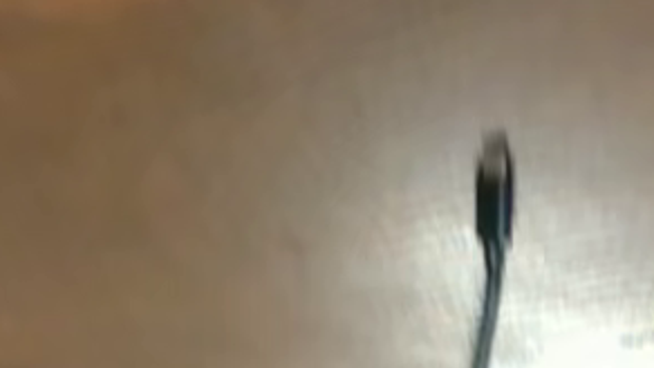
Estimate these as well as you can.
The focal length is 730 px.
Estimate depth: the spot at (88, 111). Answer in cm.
~26.7 centimeters
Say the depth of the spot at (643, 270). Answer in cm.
~22.6 centimeters
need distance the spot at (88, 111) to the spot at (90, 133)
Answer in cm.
~0.8 centimeters
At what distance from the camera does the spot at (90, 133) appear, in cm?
~27.0 centimeters
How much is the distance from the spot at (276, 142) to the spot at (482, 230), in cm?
~7.4 centimeters
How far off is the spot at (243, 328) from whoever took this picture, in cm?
~28.0 centimeters
